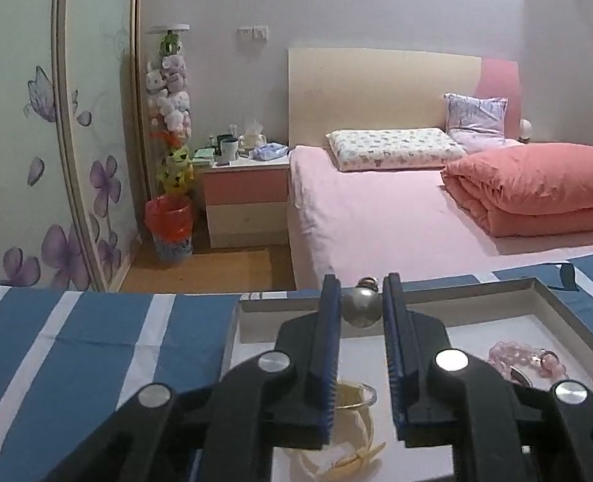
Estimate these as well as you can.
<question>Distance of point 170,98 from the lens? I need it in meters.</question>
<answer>It's roughly 1.9 m from the lens.</answer>
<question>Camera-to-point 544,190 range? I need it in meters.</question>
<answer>It's 1.1 m away.</answer>
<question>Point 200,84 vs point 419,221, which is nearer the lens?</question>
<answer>That's point 419,221.</answer>
